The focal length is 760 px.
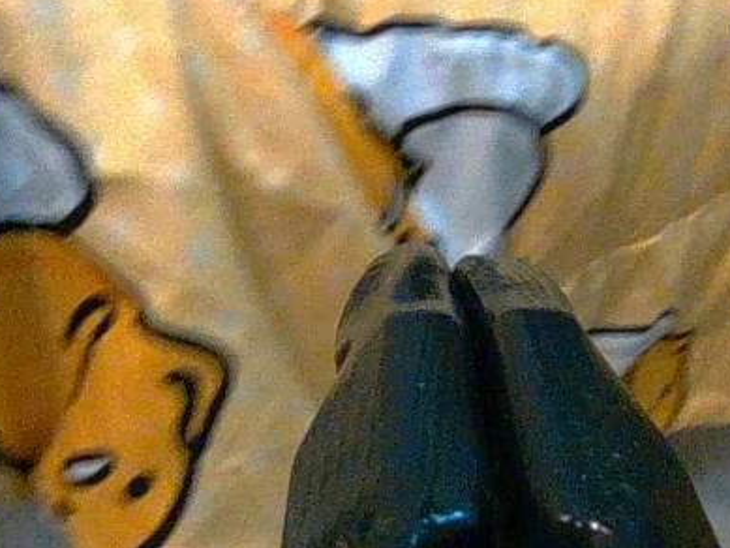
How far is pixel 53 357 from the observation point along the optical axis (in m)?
0.29

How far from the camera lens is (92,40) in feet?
0.85

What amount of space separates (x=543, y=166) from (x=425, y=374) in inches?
13.97

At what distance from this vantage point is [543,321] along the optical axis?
0.07 metres

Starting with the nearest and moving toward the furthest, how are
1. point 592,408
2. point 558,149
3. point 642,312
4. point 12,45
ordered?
point 592,408 → point 12,45 → point 558,149 → point 642,312

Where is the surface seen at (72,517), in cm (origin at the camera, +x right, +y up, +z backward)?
(-10.8, -8.9, -29.5)

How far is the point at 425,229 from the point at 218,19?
0.14 m

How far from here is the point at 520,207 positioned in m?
0.41

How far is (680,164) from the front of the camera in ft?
1.61

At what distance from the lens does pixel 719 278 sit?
58.4 centimetres

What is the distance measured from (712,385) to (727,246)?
0.446 ft

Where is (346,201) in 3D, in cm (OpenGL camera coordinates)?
(-0.8, 2.9, -31.2)

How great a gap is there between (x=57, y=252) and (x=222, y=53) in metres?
0.09

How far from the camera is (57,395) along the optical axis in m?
0.30

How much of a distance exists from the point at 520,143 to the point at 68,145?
0.22 metres

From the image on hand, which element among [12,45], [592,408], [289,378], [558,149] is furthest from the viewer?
[558,149]

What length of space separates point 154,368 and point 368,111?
14.2 centimetres

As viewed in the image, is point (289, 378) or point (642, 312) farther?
point (642, 312)

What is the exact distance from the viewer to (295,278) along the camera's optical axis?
30.0cm

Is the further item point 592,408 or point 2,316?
point 2,316

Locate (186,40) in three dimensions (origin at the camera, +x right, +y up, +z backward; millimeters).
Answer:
(-64, 84, -272)

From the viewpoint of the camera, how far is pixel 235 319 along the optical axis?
28.4cm

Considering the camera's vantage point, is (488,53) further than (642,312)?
No
